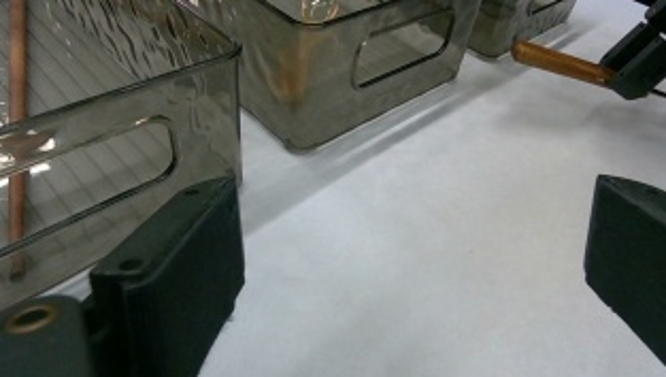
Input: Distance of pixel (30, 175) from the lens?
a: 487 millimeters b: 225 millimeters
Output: b
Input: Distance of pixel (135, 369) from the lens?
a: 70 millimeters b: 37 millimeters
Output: a
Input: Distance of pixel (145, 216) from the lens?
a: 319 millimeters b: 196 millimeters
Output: b
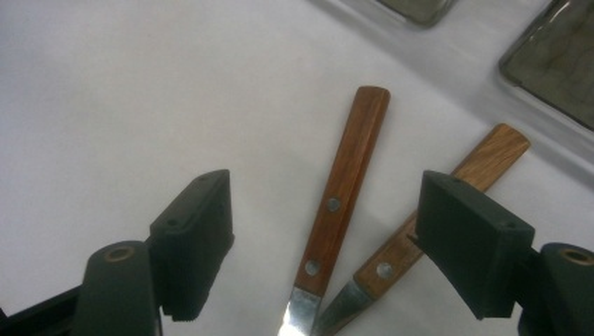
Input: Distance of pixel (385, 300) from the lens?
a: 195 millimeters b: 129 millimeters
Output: b
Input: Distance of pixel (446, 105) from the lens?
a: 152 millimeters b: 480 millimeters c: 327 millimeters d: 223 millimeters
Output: a
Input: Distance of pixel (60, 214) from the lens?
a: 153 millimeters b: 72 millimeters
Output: a
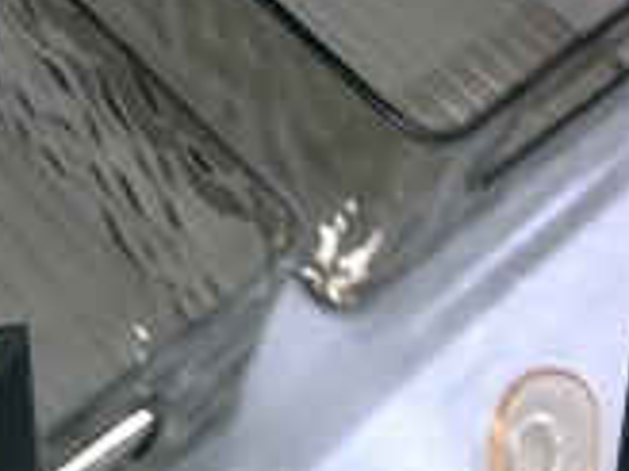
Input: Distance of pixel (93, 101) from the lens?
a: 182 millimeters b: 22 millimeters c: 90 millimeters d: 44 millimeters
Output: a
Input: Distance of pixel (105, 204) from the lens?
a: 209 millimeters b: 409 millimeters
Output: a
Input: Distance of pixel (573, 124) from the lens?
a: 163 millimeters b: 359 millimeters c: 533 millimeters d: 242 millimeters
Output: d
